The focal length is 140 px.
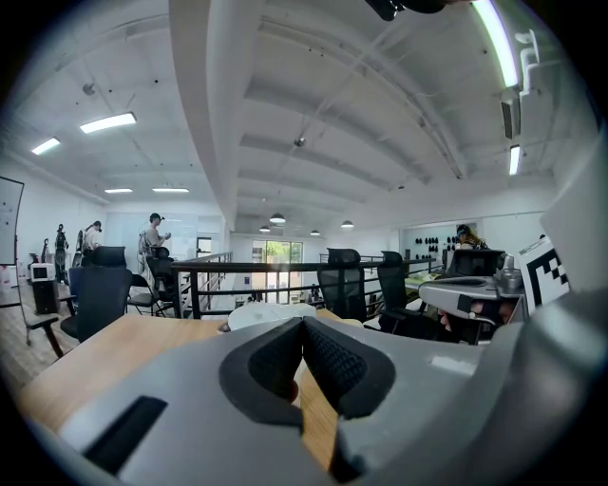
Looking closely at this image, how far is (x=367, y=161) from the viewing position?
3643mm

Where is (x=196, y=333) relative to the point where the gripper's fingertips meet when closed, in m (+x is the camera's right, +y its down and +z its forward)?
(-0.493, 0.355, 0.380)

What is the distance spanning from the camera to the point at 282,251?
20.506ft

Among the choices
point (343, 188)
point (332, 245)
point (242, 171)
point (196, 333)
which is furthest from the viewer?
point (332, 245)

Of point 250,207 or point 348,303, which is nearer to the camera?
point 348,303

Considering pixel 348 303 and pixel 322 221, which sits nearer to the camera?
pixel 348 303

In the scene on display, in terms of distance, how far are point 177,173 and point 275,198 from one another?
12.507 ft

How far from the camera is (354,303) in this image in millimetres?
1204

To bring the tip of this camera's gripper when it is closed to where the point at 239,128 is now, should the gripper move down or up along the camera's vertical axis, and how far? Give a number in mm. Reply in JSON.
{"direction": "up", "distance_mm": 2577}

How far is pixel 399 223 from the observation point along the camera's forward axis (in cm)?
494.7

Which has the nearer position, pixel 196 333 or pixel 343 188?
pixel 196 333

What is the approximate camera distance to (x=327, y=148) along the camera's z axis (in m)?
3.283

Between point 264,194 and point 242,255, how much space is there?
2.780 meters

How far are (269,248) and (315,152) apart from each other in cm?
418.7

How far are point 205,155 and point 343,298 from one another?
6.761 ft

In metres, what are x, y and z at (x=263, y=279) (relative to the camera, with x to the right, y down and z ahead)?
(-2.309, 2.085, 7.878)

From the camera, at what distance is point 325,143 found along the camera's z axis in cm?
310.4

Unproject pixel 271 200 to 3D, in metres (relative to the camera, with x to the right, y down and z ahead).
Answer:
(-1.406, -1.819, 5.912)

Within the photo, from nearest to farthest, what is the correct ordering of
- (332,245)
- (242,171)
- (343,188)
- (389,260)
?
(389,260)
(242,171)
(343,188)
(332,245)

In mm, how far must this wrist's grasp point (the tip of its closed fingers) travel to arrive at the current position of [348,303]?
1234

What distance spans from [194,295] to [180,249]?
4967 millimetres

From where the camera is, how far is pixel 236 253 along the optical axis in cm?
577.1

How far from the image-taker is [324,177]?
467.7 cm

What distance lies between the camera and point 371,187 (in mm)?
5130

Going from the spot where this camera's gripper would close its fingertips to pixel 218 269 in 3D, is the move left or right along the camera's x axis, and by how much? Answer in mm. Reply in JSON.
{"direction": "left", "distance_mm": 697}

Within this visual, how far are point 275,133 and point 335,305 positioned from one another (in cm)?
357.4

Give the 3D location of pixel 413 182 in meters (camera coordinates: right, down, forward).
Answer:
(3.846, -2.128, 4.096)
